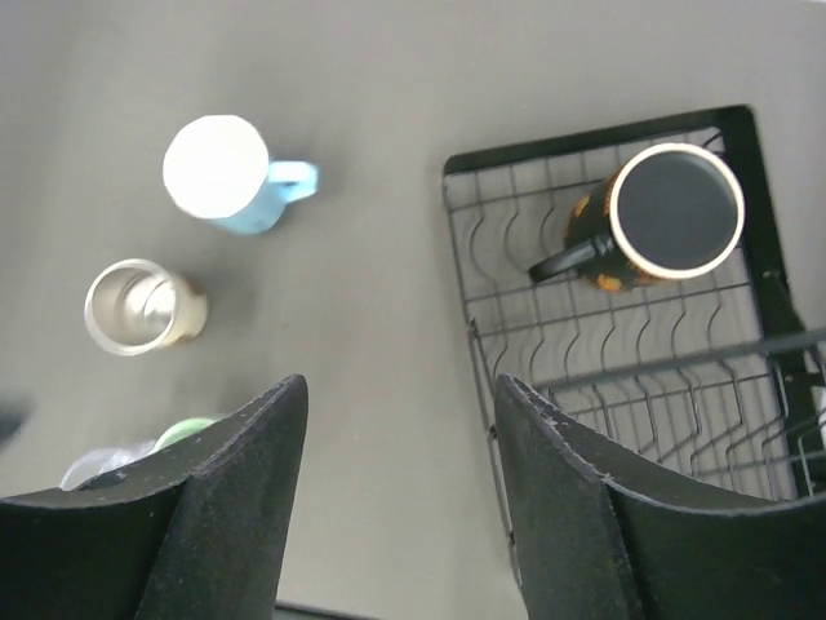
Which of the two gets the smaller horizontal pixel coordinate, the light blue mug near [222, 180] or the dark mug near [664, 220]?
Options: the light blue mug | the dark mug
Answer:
the light blue mug
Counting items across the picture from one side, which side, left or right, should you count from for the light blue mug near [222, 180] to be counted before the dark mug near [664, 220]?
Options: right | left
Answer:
left
